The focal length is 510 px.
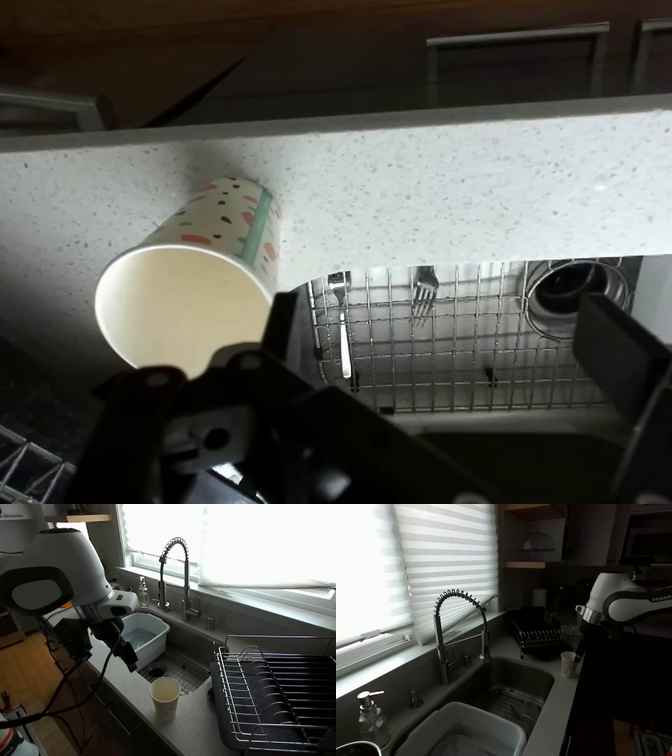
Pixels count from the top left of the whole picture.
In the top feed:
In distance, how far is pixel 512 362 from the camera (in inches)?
27.25

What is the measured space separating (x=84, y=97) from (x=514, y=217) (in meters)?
0.323

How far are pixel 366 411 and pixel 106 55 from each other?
1256 millimetres

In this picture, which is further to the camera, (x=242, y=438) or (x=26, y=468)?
(x=26, y=468)

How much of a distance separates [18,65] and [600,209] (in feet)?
4.163

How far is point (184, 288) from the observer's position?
0.885 feet

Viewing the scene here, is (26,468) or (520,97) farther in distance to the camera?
(520,97)

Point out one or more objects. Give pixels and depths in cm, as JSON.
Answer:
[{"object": "cup", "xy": [224, 217], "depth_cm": 26.4}]

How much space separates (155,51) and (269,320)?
1.162 meters

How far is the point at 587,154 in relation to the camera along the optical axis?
0.308 m

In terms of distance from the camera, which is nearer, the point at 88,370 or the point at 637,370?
the point at 637,370

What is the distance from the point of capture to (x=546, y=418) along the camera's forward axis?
71.4 cm

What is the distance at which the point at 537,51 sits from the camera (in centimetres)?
49.6

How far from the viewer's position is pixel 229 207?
27.5 cm

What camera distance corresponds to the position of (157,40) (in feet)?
3.683

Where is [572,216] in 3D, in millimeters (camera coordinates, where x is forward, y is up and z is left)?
(329, 23, -152)

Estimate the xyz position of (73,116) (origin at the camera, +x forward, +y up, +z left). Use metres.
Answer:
(0.393, 0.103, 0.200)

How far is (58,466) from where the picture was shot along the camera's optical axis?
0.329 metres
